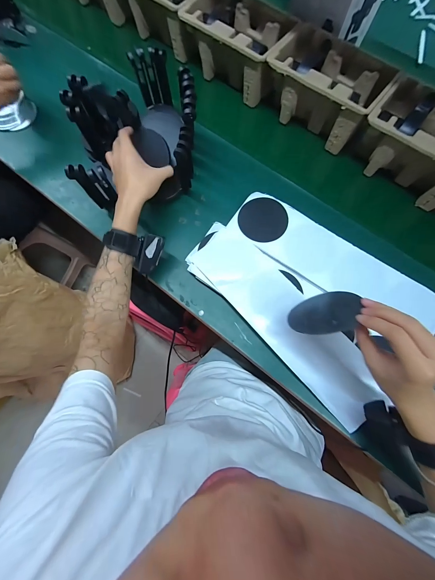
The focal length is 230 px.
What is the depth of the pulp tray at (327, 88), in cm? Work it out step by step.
Endpoints: (271, 49), (372, 110)
True span ≈ 25.4 cm
Span in pixels = √((372 − 271)² + (110 − 49)²) = 118 px
Distance = focal length × true span / span in pixels = 230 × 25.4 / 118 = 49.5 cm
